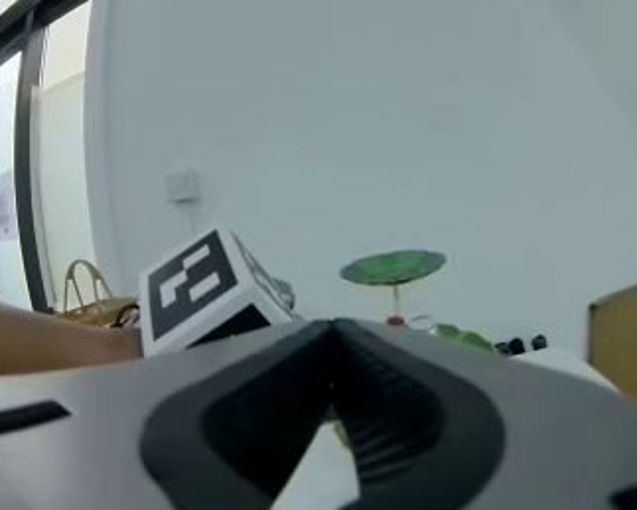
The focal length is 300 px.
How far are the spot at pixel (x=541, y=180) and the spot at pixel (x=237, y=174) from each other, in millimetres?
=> Roughly 804 millimetres.
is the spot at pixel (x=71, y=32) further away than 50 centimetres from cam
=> Yes.
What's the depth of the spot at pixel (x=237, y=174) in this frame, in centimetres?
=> Roughly 75.9 centimetres.
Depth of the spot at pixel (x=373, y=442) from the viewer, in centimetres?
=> Roughly 9.5 centimetres.
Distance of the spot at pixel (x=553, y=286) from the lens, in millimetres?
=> Roughly 695 millimetres.
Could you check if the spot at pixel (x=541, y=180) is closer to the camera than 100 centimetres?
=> Yes.
